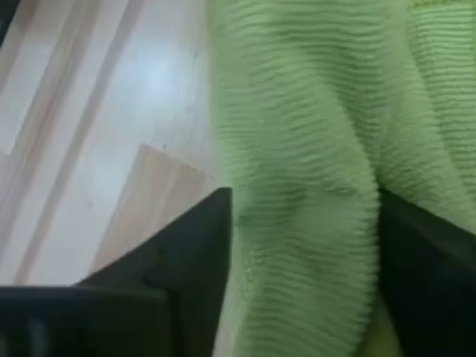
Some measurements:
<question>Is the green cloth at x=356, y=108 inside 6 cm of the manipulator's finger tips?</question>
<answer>Yes</answer>
